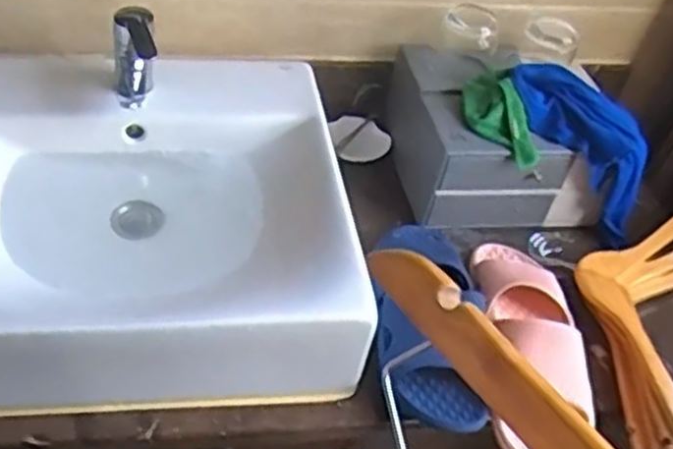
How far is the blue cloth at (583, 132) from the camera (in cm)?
96.9
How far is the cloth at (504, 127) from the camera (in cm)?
94.6
